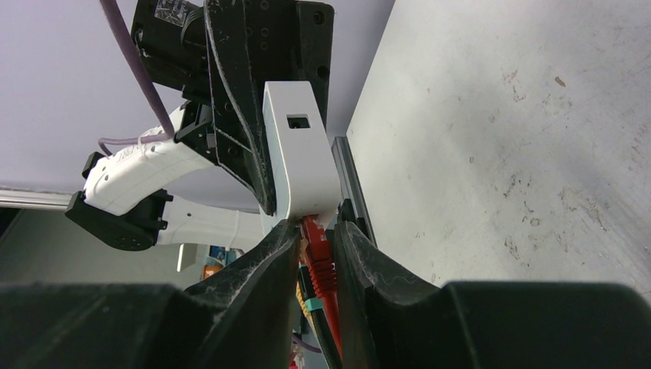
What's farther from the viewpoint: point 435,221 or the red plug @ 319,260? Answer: Point 435,221
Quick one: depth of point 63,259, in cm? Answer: 271.3 cm
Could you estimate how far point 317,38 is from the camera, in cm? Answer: 20.0 cm
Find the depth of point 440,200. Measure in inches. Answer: 15.5 in
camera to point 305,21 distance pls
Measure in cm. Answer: 19.7 cm
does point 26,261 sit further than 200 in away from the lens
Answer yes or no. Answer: No
